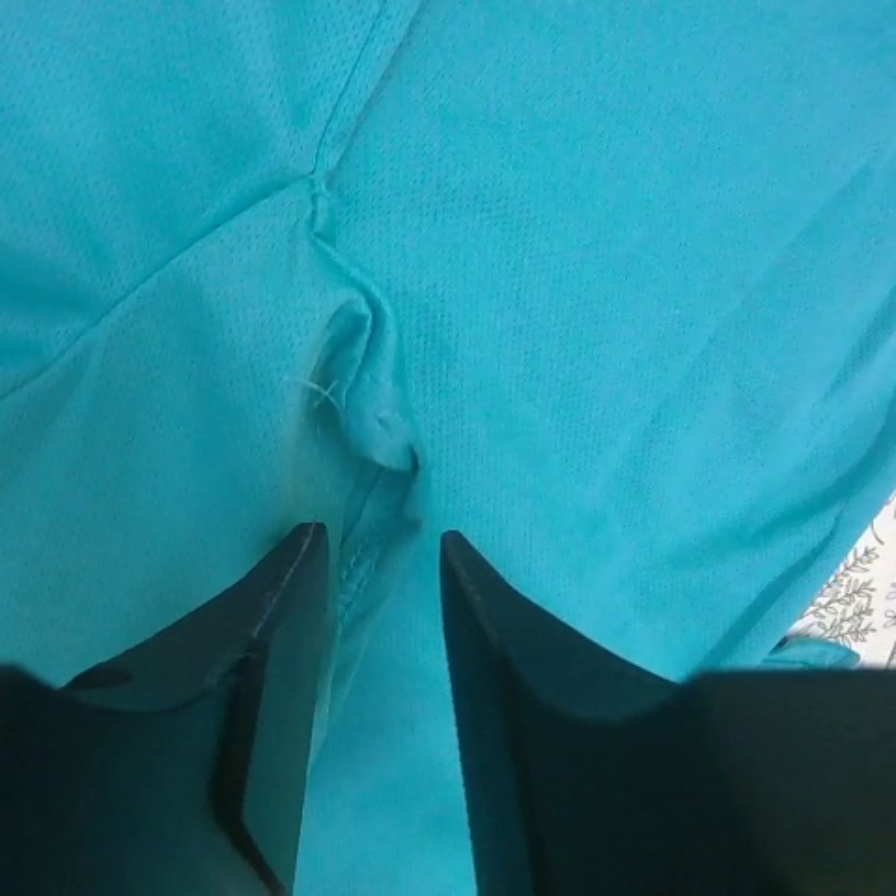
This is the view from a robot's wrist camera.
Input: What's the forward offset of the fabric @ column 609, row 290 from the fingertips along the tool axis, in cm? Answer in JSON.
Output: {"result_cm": 5.8}
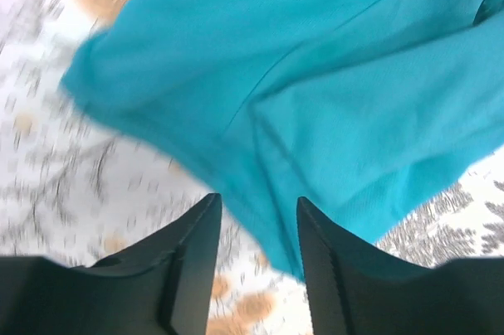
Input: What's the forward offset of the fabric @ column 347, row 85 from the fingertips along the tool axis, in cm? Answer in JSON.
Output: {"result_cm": 6.6}
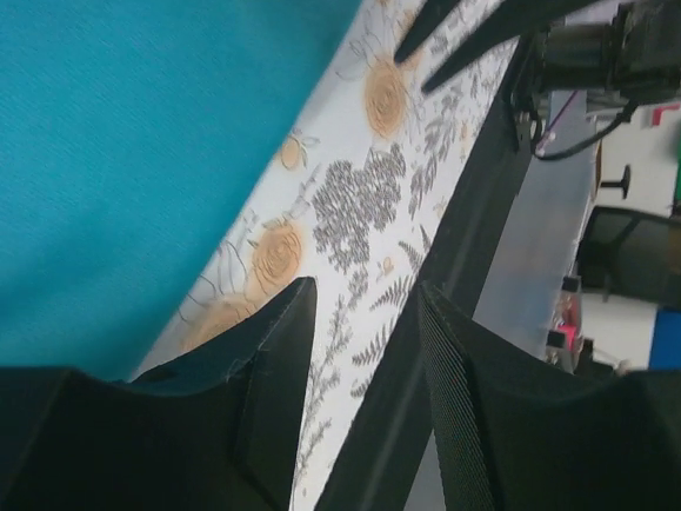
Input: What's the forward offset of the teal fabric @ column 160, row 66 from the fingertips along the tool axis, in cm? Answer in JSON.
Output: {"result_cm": 3.3}
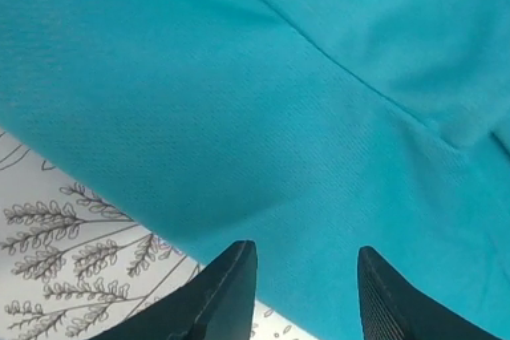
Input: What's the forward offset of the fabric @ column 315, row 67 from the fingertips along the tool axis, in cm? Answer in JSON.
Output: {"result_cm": 5.4}
